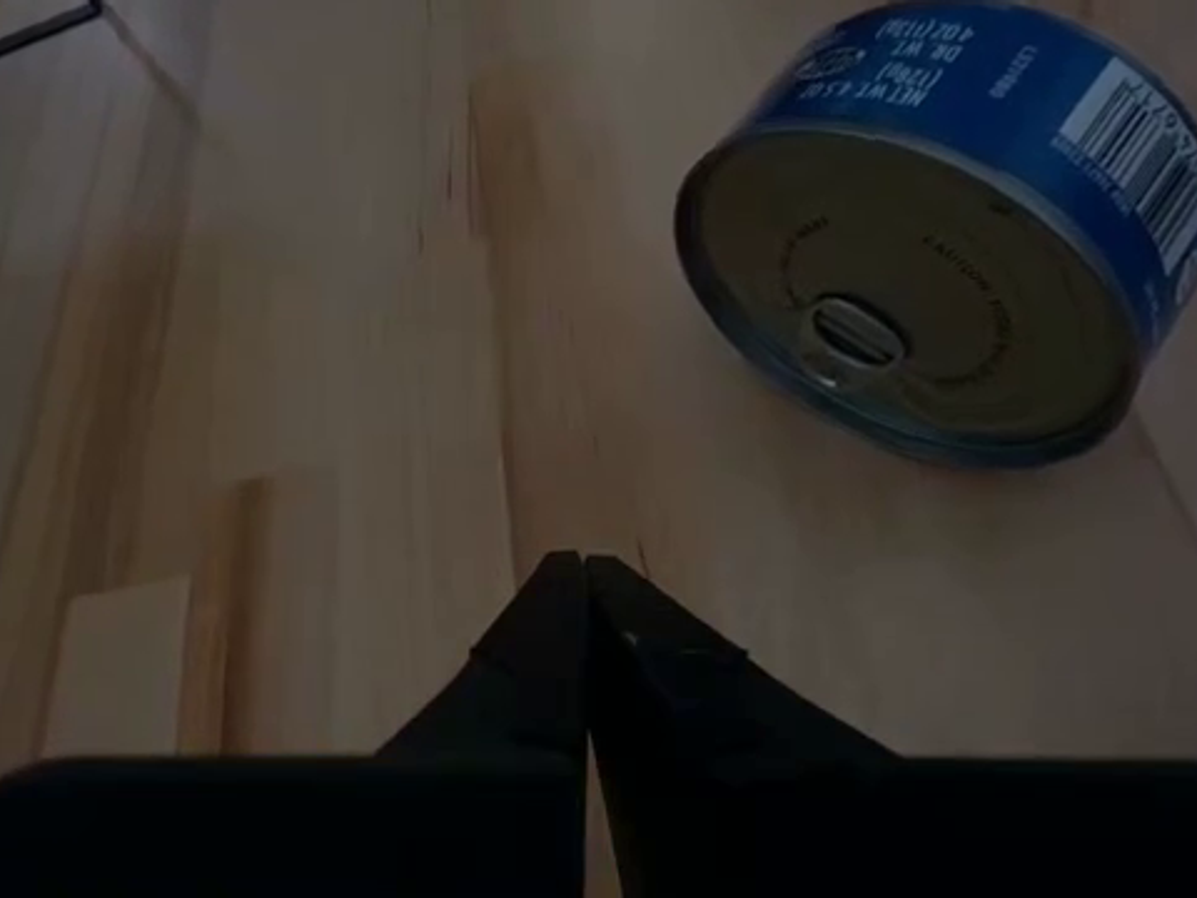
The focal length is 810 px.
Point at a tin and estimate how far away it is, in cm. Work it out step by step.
Location: (951, 230)
Opposite edges: (756, 105), (1162, 340)
Size in the image = √((1162 - 756)² + (340 - 105)²) = 469 px
Physical size ≈ 7.2 cm
Distance from the camera = focal length × physical size / size in the image = 810 × 7.2 / 469 = 12.4 cm
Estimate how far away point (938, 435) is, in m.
0.166
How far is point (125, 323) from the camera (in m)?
0.275
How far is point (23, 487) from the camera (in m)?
0.255
